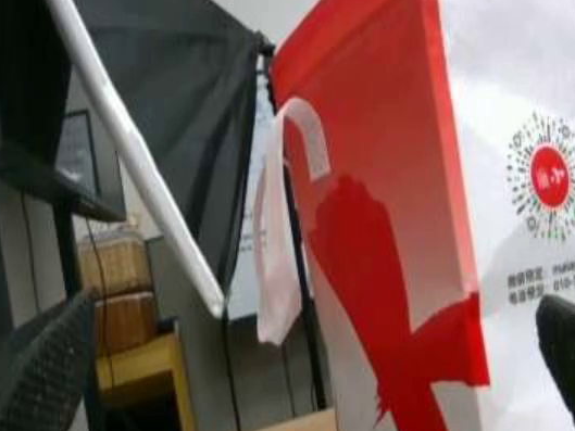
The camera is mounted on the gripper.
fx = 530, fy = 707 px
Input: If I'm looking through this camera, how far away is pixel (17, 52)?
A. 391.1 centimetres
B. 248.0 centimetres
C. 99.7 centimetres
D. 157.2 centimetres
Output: C
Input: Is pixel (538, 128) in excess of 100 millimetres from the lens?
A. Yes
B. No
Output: A
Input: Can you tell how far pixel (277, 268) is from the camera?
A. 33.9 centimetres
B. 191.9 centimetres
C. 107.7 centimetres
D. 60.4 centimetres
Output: A
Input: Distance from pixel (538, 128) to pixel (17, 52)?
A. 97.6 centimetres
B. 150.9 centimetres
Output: A
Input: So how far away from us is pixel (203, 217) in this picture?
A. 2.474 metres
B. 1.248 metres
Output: B
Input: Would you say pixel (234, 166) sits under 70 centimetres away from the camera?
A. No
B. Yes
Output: A
